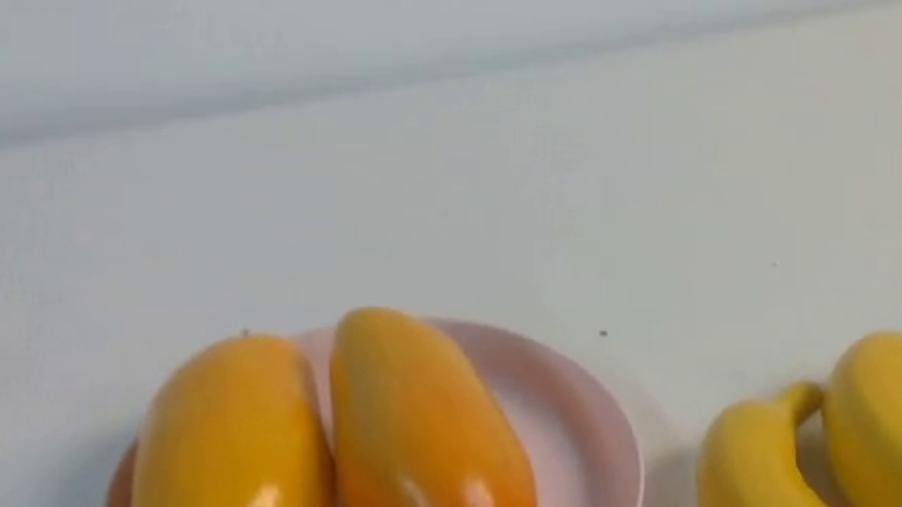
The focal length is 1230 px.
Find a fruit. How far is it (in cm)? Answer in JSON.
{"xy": [232, 491], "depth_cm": 37.3}
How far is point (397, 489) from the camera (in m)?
0.371
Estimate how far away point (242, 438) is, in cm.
38.4
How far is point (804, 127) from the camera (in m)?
0.661
